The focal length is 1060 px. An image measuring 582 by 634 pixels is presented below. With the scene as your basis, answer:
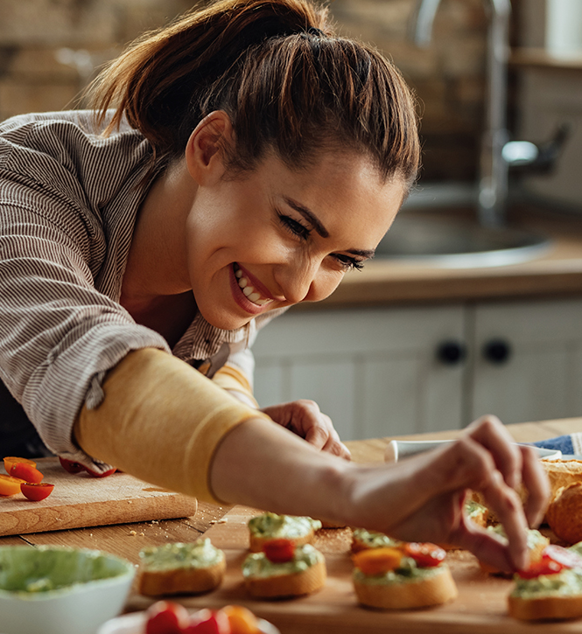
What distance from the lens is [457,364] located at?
8.03 feet

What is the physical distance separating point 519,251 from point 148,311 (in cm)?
131

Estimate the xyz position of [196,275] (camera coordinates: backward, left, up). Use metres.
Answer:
(-1.24, 0.11, 0.05)

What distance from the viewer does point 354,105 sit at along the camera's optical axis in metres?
1.16

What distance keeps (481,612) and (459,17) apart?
8.48 ft

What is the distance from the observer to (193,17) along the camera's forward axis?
1.31 metres

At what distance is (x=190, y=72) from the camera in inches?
51.5

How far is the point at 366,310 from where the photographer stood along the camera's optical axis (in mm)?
2359

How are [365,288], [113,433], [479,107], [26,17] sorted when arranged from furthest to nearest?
[479,107] > [26,17] > [365,288] > [113,433]

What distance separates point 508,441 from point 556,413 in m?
1.81

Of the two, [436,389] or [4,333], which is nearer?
[4,333]

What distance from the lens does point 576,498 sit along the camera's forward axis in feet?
3.61

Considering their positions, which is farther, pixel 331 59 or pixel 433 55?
pixel 433 55

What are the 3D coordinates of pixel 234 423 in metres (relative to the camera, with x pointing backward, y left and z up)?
(-0.86, 0.05, -0.09)

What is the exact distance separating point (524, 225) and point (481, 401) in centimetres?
73

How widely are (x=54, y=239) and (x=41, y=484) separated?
279 mm

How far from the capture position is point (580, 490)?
1.11 meters

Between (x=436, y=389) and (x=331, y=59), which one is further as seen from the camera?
(x=436, y=389)

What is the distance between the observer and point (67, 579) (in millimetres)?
842

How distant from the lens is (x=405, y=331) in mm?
2402

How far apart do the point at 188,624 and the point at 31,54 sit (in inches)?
92.4

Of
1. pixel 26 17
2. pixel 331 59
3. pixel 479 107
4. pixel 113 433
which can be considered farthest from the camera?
pixel 479 107

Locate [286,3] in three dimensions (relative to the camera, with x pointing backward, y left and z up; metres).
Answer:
(-1.31, 0.01, 0.39)
